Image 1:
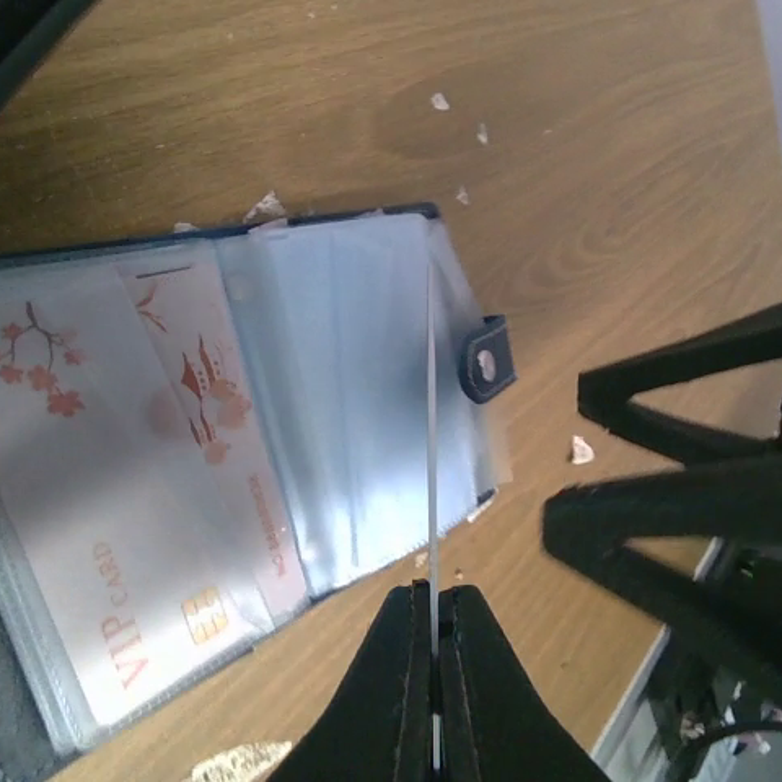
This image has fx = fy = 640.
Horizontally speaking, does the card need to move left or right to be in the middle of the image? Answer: right
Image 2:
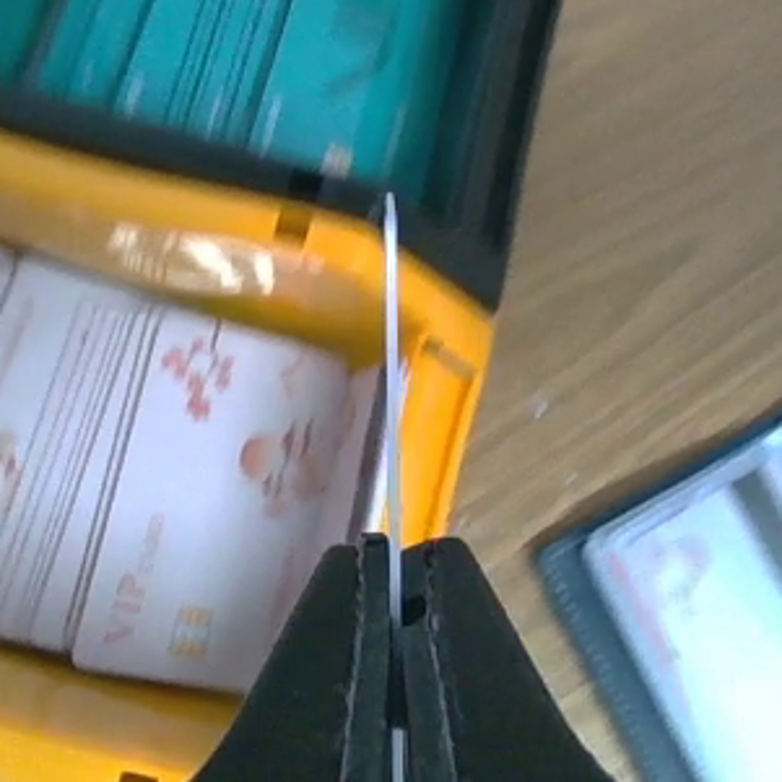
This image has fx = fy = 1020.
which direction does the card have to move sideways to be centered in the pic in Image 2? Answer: right
